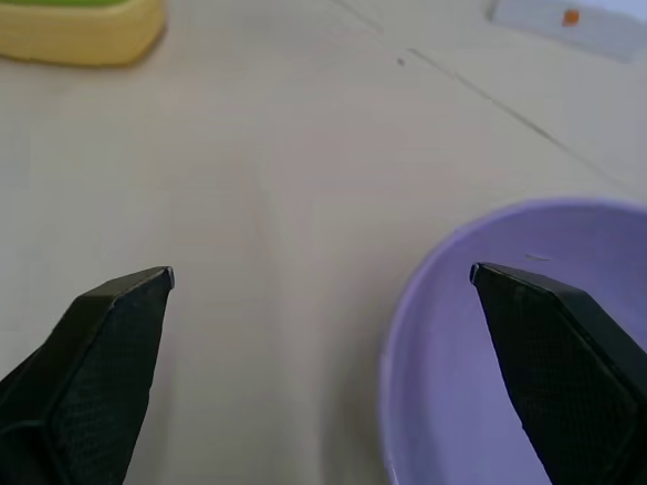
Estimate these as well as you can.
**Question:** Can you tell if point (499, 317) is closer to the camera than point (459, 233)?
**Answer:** Yes.

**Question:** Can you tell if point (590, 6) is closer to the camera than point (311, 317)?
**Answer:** No.

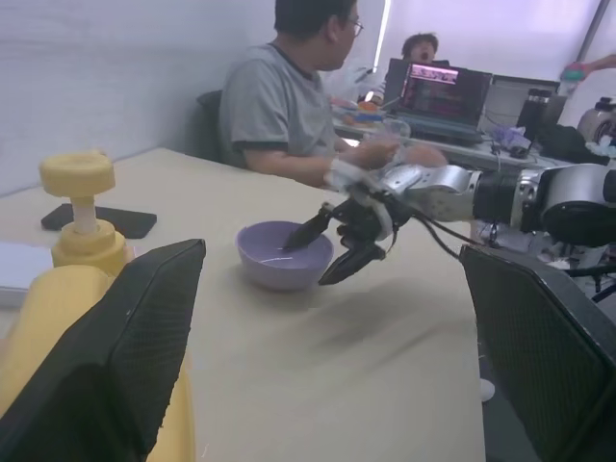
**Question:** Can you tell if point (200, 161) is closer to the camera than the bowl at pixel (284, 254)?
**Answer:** No.

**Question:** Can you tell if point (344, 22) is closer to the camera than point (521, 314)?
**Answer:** No.

